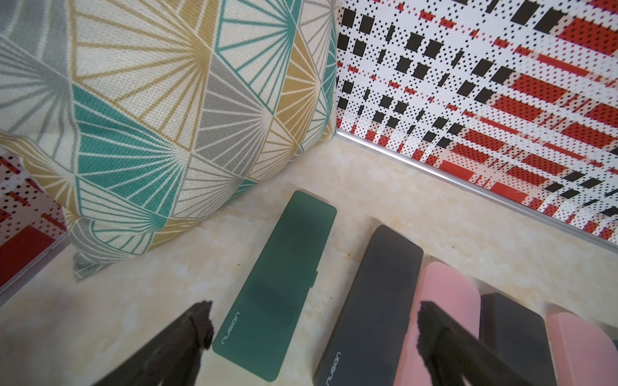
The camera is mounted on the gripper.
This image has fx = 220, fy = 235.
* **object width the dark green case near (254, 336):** 2.6 inches
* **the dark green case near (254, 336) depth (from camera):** 8.4 inches
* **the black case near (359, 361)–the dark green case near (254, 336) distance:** 4.2 inches
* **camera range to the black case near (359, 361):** 8.5 inches
